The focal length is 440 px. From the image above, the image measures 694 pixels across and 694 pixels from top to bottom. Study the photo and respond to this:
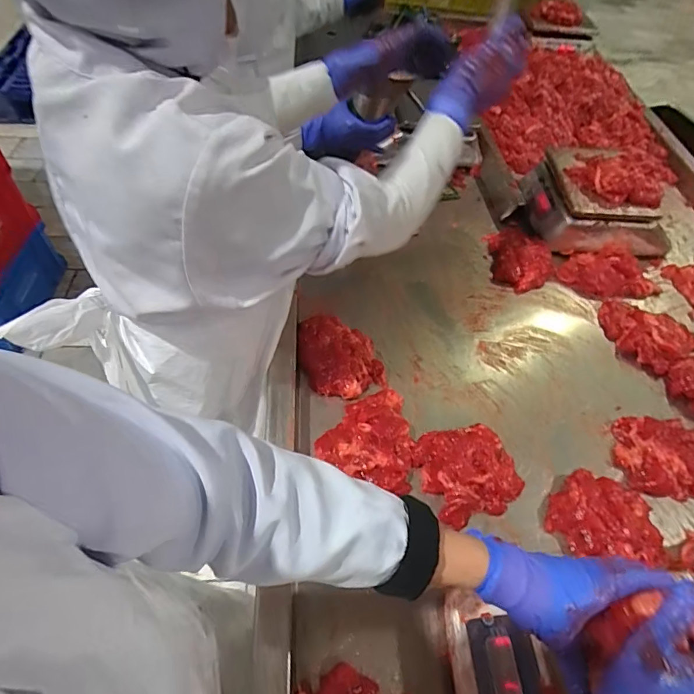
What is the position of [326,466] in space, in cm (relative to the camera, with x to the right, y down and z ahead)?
(-1.7, 10.0, 37.4)

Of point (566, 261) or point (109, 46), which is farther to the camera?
point (566, 261)

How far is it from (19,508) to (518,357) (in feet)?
2.398

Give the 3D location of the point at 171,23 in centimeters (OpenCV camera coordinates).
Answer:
(-13.9, -25.6, 35.1)

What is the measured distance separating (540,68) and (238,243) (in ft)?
3.931

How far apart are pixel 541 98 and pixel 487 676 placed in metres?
1.295

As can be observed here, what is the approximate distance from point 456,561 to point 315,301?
22.16 inches

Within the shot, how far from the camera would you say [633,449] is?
67.3cm

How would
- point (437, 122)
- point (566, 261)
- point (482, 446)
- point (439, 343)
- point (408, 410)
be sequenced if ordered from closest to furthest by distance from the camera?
point (437, 122) < point (482, 446) < point (408, 410) < point (439, 343) < point (566, 261)

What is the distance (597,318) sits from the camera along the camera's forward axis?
0.831m

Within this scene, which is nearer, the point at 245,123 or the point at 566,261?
the point at 245,123

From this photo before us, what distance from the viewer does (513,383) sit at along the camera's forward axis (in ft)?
2.446

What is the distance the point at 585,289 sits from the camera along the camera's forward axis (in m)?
0.870

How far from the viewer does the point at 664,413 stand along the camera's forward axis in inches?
28.79

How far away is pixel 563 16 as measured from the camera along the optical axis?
134.2cm

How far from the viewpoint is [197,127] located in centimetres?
37.1

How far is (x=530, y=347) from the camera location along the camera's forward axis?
785 millimetres

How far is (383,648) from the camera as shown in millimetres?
507

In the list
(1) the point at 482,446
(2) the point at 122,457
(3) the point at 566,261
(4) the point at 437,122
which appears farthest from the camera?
(3) the point at 566,261

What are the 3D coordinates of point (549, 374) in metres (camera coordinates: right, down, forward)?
(0.346, 0.047, 0.758)

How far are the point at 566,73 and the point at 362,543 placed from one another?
1427 mm

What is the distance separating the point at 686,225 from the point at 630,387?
20.48 inches

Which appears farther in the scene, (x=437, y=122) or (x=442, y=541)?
(x=437, y=122)
